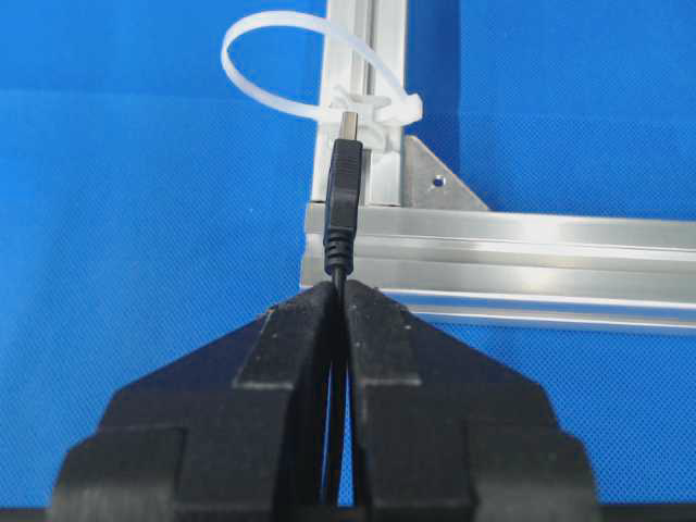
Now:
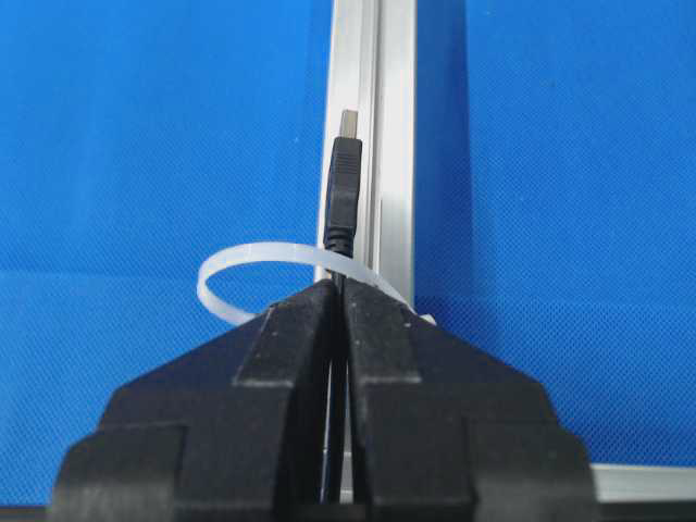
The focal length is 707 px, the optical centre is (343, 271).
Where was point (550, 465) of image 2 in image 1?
on the gripper
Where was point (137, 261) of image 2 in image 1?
[167, 88]
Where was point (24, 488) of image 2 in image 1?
[76, 262]
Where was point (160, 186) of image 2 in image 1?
[186, 28]
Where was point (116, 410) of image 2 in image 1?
on the gripper
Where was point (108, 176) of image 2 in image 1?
[140, 20]
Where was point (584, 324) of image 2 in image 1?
[555, 136]
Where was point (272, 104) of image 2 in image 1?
out of view
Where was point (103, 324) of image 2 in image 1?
[139, 137]
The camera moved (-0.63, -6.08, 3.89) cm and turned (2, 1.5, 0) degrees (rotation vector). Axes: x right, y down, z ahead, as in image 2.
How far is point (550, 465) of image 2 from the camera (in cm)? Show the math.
Same point in image 1: it moves with the camera, so can't triangulate
Estimated depth: about 6.7 cm
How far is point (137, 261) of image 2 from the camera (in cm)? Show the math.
Same point in image 1: (167, 88)
Lens distortion: small
Corrected for the turn = (167, 88) rotated by (-2, -1.5, 0) degrees = (149, 113)
Parallax in y = 113 - 261 = -148 px
Pixels from centre = 113 - 271 = -158 px
Depth = (focal length * move down - pixels from centre * move ahead) / parallax = (707 * (-6.08) - (-158) * 3.89) / (-148) = (-4298.56 - (-614.62)) / (-148) = -3683.94 / (-148) = 24.9 cm
